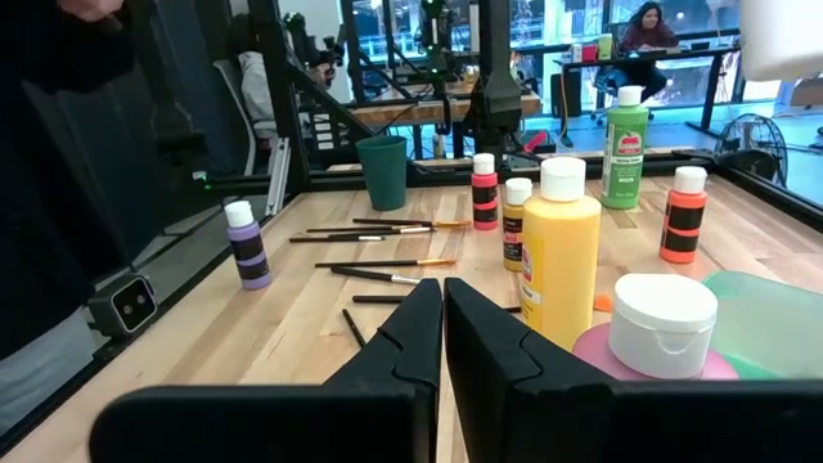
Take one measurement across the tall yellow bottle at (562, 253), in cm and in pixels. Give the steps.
Actual size ≈ 4.8 cm
Opposite edges: (524, 251), (598, 255)
Size in the image = sqrt((598 - 524)^2 + (255 - 251)^2) = 74 px
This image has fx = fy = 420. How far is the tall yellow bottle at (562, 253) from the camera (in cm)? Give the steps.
Distance = focal length * actual size / size in the image = 420 * 4.8 / 74 = 27.2 cm
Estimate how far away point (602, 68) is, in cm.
368.3
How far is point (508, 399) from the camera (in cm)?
6.2
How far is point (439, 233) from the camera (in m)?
0.579
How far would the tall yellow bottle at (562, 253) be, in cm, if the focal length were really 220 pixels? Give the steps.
Distance = focal length * actual size / size in the image = 220 * 4.8 / 74 = 14.3 cm
